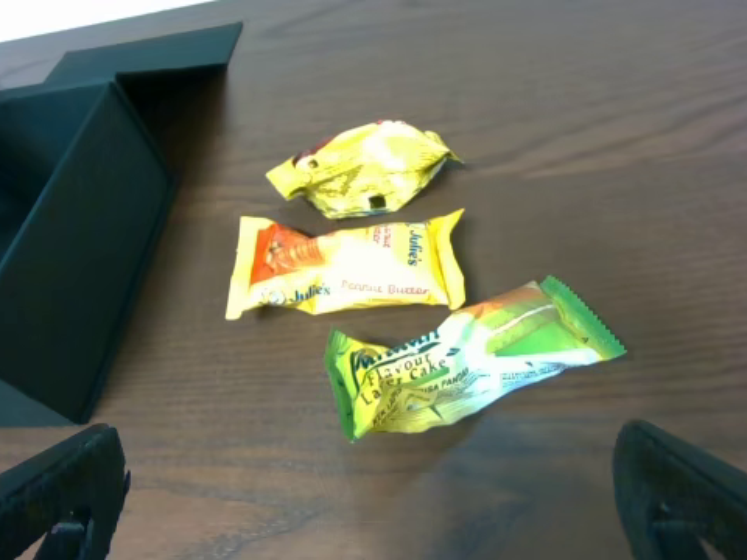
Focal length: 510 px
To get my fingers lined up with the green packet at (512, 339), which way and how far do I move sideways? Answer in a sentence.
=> The lateral move that lines the hand up with the green packet at (512, 339) is 6.2 cm to the right.
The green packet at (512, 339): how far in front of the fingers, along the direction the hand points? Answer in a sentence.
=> The green packet at (512, 339) lies ahead of the gripper tips, along the gripper axis, by 10.8 cm.
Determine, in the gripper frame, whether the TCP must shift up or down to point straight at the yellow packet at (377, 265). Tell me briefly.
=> Go down.
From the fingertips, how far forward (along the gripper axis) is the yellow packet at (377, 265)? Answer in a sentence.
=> In the pointing direction, the distance still to close between the jaws and the yellow packet at (377, 265) is 16.0 cm.
